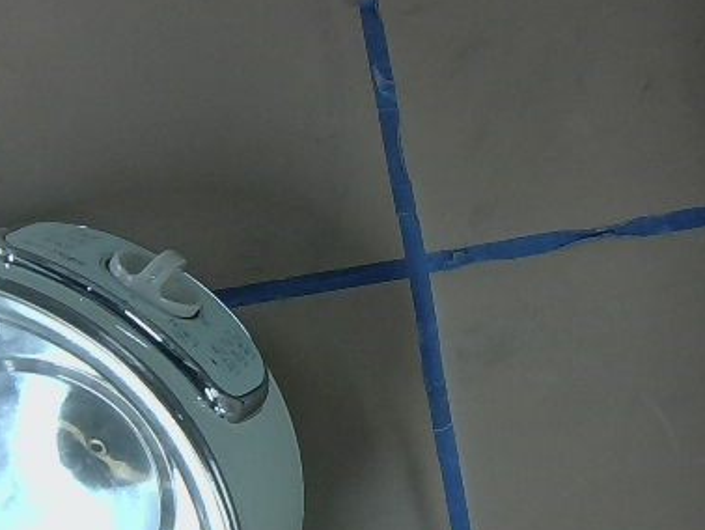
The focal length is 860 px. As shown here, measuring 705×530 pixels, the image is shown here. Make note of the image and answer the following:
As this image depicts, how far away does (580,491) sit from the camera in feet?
1.397

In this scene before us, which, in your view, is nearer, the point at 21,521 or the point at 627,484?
the point at 21,521

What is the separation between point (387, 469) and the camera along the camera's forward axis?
434mm

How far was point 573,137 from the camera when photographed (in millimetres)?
410

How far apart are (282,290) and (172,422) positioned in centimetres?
13.3

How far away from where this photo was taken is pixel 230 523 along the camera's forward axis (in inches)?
12.20

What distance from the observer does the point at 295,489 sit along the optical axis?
39.4cm

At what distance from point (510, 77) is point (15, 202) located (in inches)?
9.72

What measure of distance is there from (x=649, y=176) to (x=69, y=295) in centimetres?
26.5

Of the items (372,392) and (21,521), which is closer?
(21,521)

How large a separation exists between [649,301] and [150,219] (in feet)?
0.815

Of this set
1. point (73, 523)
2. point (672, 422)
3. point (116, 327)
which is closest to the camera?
point (116, 327)

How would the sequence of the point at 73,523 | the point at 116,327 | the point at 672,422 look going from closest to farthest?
the point at 116,327 → the point at 73,523 → the point at 672,422

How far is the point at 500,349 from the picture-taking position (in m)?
0.423

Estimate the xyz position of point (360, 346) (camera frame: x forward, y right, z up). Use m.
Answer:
(0.429, 0.004, -0.040)

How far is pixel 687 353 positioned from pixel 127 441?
0.268 metres

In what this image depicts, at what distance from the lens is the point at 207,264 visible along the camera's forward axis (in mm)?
433

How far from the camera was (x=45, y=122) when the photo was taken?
0.434m

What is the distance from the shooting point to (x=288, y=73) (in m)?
0.421

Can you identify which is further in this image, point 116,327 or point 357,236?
point 357,236

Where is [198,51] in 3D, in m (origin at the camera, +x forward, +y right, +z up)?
(0.424, -0.072, 0.101)

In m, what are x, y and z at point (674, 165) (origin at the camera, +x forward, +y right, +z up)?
(0.407, 0.155, 0.048)

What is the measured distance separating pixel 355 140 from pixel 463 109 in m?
0.054
